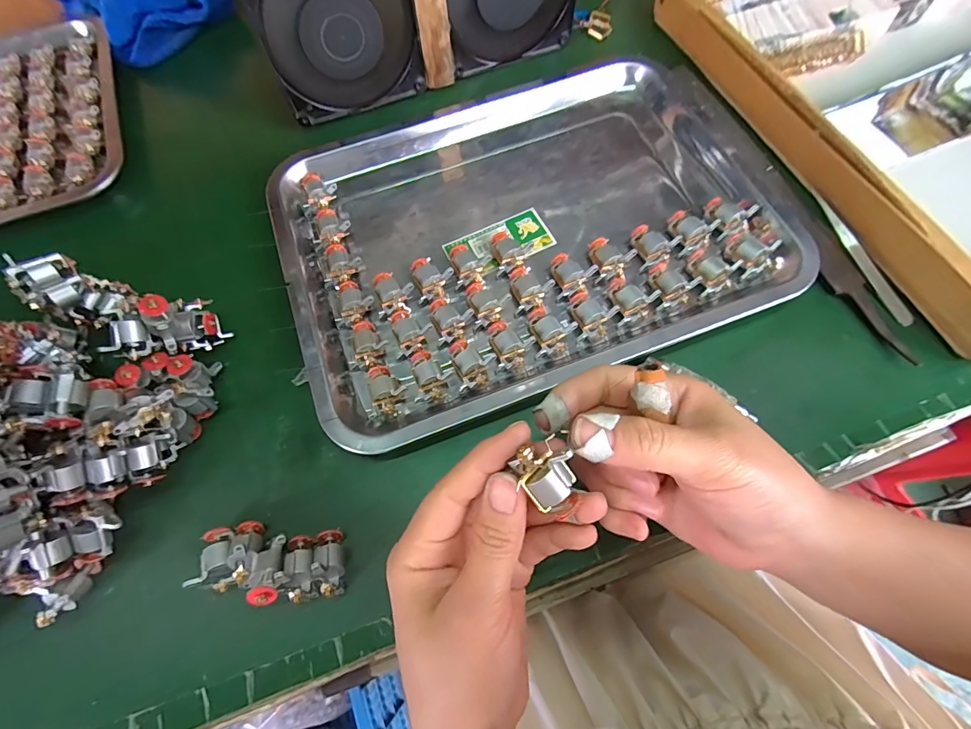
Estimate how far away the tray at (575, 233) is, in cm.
33.6
